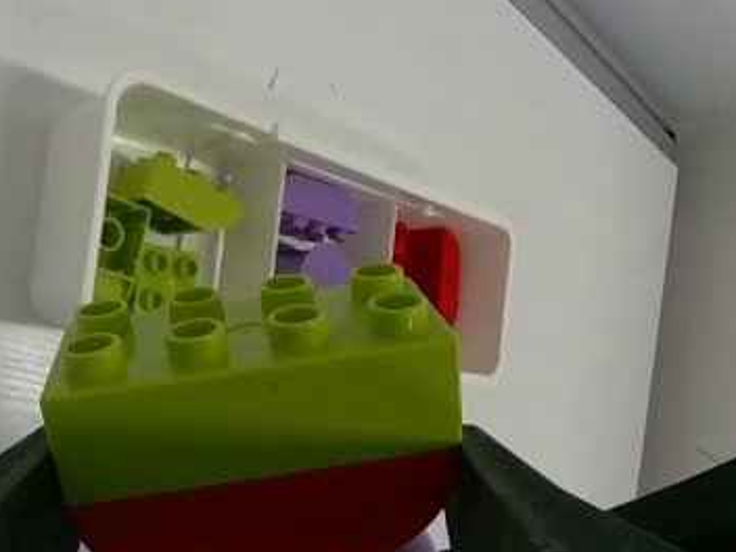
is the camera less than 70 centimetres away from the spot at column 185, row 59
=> Yes.
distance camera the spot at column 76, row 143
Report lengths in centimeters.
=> 30.1 centimetres.
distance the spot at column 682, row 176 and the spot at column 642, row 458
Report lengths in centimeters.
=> 30.6 centimetres.
